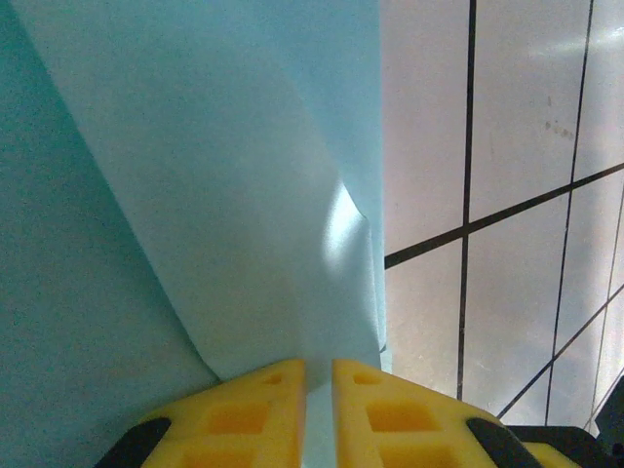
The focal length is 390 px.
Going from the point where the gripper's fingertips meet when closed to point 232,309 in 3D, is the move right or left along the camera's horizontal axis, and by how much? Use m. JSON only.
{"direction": "left", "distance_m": 0.017}

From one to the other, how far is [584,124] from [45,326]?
0.23 m

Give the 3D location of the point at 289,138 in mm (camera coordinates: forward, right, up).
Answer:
(80, -4, 20)

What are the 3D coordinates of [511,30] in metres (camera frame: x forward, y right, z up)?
(0.131, 0.069, 0.070)

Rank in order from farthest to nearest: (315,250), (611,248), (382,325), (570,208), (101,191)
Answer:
(611,248) → (570,208) → (382,325) → (315,250) → (101,191)

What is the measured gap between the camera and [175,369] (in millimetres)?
73

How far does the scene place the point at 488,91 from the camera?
128mm

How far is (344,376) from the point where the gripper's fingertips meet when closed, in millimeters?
16

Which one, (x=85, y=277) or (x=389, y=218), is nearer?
(x=85, y=277)

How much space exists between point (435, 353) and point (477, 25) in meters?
0.11

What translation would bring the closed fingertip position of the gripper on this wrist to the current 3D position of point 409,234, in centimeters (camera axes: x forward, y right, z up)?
(2.0, 2.8, 3.5)

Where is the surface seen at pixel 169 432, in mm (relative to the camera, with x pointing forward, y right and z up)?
(60, -22, -31)

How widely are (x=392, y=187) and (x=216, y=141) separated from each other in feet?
0.17

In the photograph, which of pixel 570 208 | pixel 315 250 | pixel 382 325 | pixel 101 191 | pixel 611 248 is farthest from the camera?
pixel 611 248

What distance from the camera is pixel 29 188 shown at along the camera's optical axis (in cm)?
5.5

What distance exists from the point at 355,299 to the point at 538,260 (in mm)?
127

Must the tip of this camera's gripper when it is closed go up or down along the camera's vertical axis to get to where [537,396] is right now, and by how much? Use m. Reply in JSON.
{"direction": "down", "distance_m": 0.056}

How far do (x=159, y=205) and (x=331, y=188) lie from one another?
3.9cm

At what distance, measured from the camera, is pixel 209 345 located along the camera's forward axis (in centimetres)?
7.6

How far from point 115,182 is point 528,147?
15.4cm

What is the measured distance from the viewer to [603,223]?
0.781 ft

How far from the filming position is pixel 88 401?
65mm

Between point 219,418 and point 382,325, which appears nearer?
point 219,418

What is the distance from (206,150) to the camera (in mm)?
69

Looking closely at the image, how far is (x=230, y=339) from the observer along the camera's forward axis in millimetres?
78

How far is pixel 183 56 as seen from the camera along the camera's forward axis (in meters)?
0.06

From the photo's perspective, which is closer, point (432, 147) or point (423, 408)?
point (423, 408)
